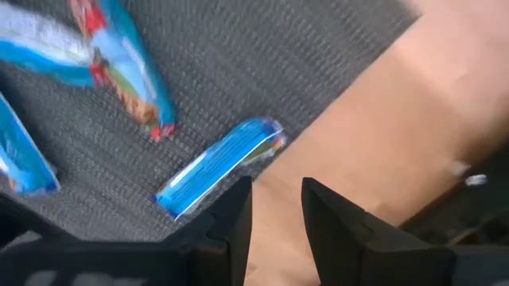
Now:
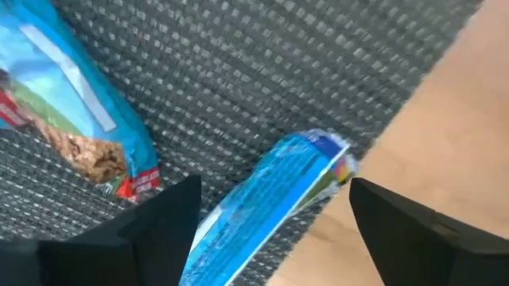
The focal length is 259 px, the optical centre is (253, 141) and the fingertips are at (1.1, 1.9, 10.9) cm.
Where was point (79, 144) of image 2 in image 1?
[138, 102]
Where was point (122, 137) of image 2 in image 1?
[159, 103]
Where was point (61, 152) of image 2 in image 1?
[127, 106]
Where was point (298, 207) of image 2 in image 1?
[247, 160]
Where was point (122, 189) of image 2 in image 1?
[154, 131]
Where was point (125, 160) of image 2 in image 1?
[158, 116]
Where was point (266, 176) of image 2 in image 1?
[232, 139]
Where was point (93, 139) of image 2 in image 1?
[145, 101]
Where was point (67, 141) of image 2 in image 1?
[132, 100]
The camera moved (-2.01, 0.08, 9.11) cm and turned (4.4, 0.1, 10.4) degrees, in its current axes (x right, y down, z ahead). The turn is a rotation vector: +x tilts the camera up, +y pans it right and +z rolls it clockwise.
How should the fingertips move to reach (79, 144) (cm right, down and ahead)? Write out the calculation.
Same point in image 1: (138, 102)
Lens distortion: small
With the camera's turn undone = (138, 102) rotated by (-4.4, -0.1, -10.4) degrees = (135, 143)
Disparity in x = 135 − 79 = 56 px
Pixels from centre = 135 − 253 = -118 px
Depth = (focal length × move right − pixels from centre × move ahead) / disparity = (259 × (-2.01) − (-118) × 9.11) / 56 = (-520.59 − (-1074.98)) / 56 = 554.39 / 56 = 9.9 cm
Right of the camera = (x − centre x) × depth / focal length = (79 − 253) × 9.9 / 259 = -6.7 cm
Down from the camera = (y − centre y) × depth / focal length = (144 − 141) × 9.9 / 259 = 0.1 cm
Offset = (right, down, depth) − fingertips = (-6.7, 0.1, 9.9) − (1.1, 1.9, 10.9) = (-7.8, -1.8, -1.0) cm
Between the fingers? no
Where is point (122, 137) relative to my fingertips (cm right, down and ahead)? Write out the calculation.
Same point in image 1: (159, 103)
Lens distortion: small
With the camera's turn undone = (159, 103) rotated by (-4.4, -0.1, -10.4) degrees = (156, 140)
Disparity in x = 156 − 122 = 34 px
Pixels from centre = 156 − 253 = -97 px
Depth = (focal length × move right − pixels from centre × move ahead) / disparity = (259 × (-2.01) − (-97) × 9.11) / 34 = (-520.59 − (-883.67)) / 34 = 363.08 / 34 = 10.7 cm
Right of the camera = (x − centre x) × depth / focal length = (122 − 253) × 10.7 / 259 = -5.4 cm
Down from the camera = (y − centre y) × depth / focal length = (137 − 141) × 10.7 / 259 = -0.2 cm
Offset = (right, down, depth) − fingertips = (-5.4, -0.2, 10.7) − (1.1, 1.9, 10.9) = (-6.5, -2.1, -0.2) cm
Between the fingers? no
